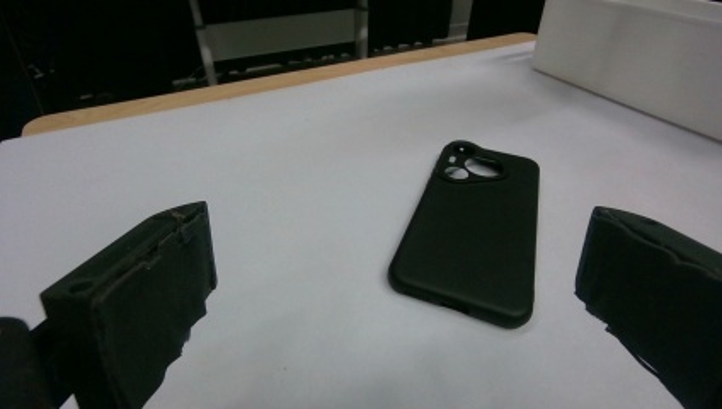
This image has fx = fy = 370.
**Which object has the greater depth, the spot at pixel (666, 321) or the spot at pixel (486, 341)?**
The spot at pixel (486, 341) is the farther one.

**Which object has the greater depth, the spot at pixel (504, 191) or the spot at pixel (242, 41)?**
The spot at pixel (242, 41) is the farther one.

**Length of the straight line joining the spot at pixel (242, 41) and the spot at pixel (181, 195)? Use m.**
Somewhere around 1.552 meters.

**How far from the camera would you say the spot at pixel (181, 195) is? Use m.**
Its depth is about 0.267 meters.

**Would you say the spot at pixel (4, 166) lies more than 0.16 meters from where the camera is?**
yes

**What's the camera depth reading for the spot at pixel (210, 188)? Use m.**
Somewhere near 0.274 meters.

